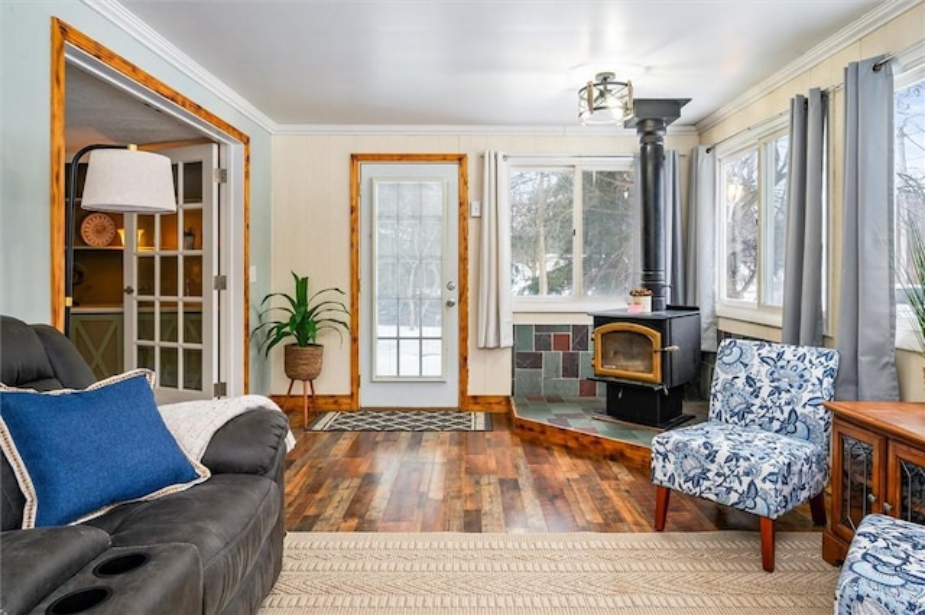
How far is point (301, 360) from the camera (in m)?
4.578
